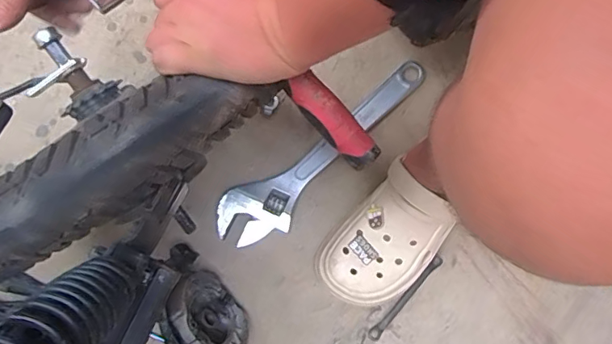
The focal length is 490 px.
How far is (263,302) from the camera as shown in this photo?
64.6 cm

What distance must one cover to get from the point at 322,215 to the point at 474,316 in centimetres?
23.8

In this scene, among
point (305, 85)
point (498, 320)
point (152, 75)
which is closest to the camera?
point (305, 85)

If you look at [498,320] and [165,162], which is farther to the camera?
[498,320]

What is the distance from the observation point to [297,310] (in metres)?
0.649

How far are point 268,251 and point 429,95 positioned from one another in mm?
311

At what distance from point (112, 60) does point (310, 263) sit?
0.402 meters

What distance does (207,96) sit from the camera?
349mm

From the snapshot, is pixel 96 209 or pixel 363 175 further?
pixel 363 175

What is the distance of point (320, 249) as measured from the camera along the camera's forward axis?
25.99 inches

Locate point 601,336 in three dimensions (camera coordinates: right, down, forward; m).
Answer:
(0.388, 0.216, 0.645)

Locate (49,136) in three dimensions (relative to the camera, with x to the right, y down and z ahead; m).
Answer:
(-0.360, -0.050, 0.690)

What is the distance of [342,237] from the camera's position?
24.16 inches

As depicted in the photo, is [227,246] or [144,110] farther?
[227,246]

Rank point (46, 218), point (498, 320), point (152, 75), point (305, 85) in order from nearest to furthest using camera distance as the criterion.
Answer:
point (46, 218)
point (305, 85)
point (498, 320)
point (152, 75)

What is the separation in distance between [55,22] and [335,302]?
0.457m

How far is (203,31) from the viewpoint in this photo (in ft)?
1.113

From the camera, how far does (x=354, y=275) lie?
596mm

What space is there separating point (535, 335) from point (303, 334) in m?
0.300

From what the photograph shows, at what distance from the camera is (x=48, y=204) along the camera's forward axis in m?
0.315

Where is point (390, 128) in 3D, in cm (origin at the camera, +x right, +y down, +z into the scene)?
(11.8, -6.0, 68.8)

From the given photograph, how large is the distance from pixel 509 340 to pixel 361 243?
239 mm

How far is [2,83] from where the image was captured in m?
0.707
